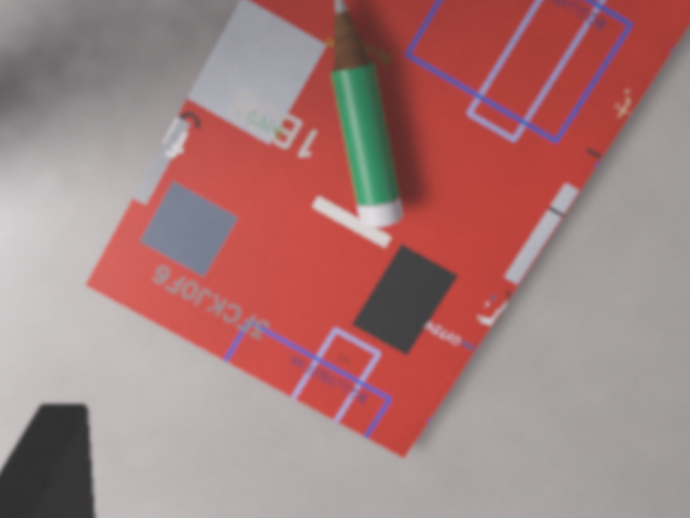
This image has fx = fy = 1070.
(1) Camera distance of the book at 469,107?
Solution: ~439 mm.
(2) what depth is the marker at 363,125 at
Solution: ~424 mm.
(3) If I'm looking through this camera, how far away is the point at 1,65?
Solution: ~445 mm.
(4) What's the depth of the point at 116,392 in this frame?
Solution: ~491 mm.
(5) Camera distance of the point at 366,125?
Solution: ~424 mm.
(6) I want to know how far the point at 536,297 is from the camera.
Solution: ~475 mm.
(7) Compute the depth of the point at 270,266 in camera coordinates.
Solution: ~462 mm.
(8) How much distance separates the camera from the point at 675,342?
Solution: ~480 mm.
